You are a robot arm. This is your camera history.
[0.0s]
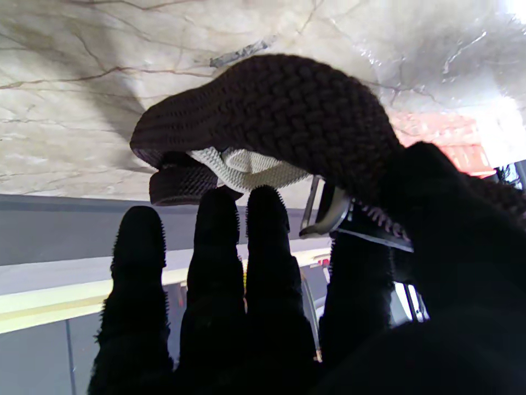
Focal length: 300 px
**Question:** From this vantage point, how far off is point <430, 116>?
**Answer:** roughly 34.9 centimetres

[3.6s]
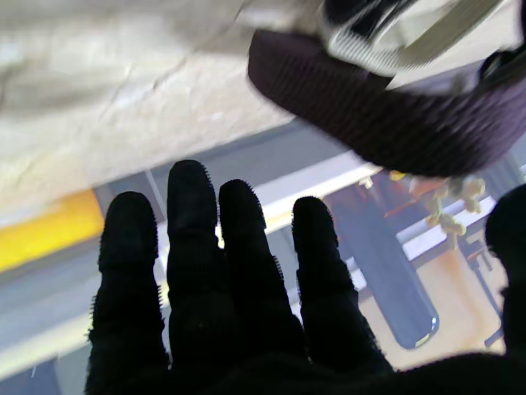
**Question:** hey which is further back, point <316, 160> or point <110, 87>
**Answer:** point <316, 160>

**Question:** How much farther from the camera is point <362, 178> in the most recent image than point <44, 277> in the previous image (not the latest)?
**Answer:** 15.4 centimetres

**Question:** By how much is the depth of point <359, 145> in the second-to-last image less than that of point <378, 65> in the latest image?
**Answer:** 17.1 centimetres

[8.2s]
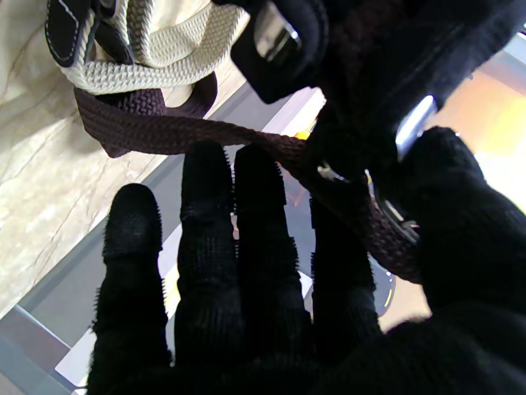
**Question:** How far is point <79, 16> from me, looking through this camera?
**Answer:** roughly 15.1 centimetres

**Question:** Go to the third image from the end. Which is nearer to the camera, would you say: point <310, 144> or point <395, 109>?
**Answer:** point <310, 144>

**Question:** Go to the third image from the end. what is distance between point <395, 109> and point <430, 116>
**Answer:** roughly 6.5 centimetres

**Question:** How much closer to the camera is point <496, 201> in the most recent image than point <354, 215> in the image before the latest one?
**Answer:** 41.6 centimetres

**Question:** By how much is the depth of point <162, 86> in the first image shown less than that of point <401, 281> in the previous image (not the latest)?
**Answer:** 24.6 centimetres

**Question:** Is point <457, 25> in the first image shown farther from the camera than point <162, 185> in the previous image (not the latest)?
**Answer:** no

